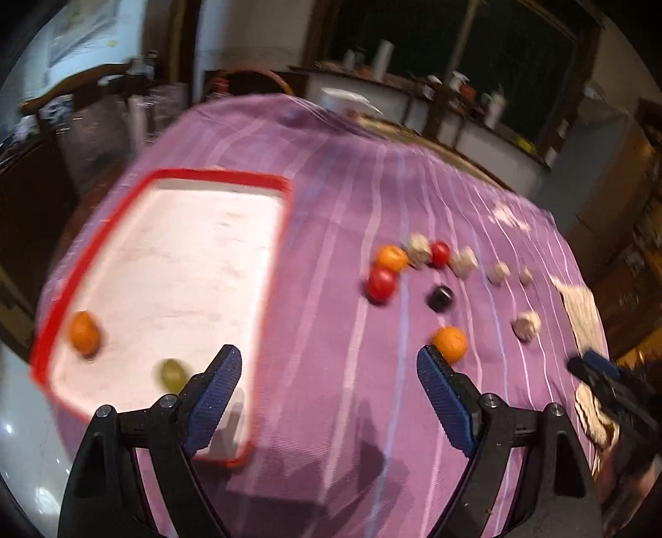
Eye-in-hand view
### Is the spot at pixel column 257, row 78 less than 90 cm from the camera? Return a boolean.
False

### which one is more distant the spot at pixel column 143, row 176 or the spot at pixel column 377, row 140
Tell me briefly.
The spot at pixel column 377, row 140 is farther.

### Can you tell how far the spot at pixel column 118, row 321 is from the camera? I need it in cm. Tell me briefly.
The spot at pixel column 118, row 321 sits about 16.4 cm away.

